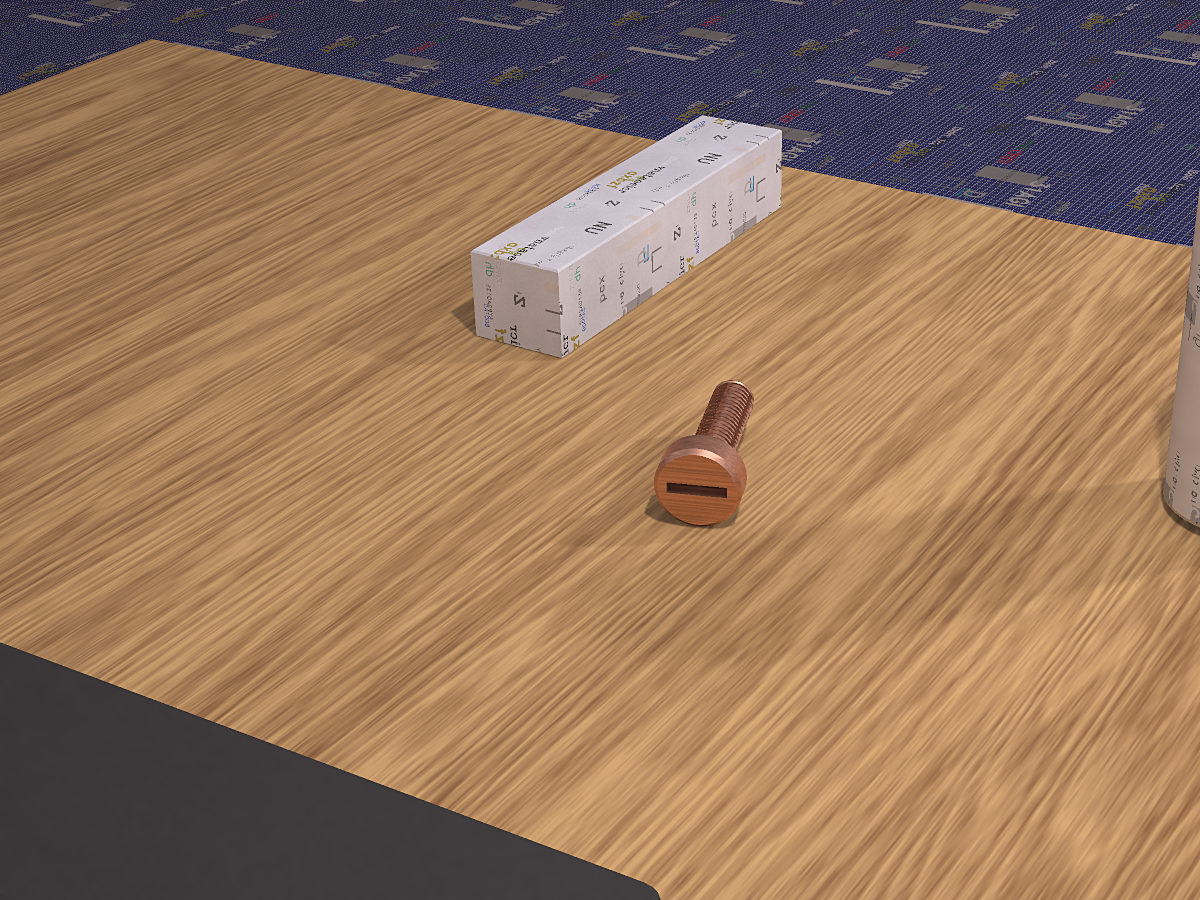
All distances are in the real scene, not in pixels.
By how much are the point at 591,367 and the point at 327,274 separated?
153mm

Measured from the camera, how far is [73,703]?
0.581 meters

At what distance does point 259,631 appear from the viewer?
63.2cm

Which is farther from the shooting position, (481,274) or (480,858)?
(481,274)

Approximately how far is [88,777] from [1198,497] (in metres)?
0.364

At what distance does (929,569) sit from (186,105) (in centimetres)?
59.1

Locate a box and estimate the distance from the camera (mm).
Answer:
(625, 235), 813 mm

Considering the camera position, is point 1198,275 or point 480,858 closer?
point 480,858

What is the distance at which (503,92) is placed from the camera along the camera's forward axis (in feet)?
10.450

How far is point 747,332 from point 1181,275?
0.193 metres

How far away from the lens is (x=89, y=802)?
0.540 m

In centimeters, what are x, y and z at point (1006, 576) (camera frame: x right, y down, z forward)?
(13.2, 4.1, 64.6)

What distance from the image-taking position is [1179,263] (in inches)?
33.75

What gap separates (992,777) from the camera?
55.6 cm

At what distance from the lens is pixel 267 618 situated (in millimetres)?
638

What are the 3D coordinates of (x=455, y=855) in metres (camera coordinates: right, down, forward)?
(-0.038, 0.105, 0.516)

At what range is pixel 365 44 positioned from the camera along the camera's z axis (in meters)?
3.432
